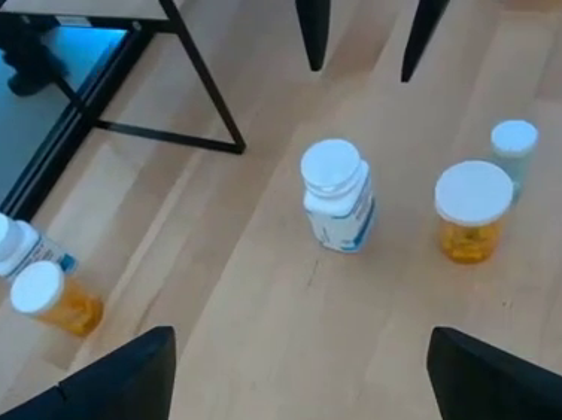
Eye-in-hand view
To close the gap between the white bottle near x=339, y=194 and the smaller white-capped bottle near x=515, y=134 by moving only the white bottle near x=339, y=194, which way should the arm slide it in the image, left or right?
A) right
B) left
A
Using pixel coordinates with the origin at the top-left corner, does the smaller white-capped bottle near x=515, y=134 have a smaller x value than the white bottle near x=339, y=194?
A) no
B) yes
A
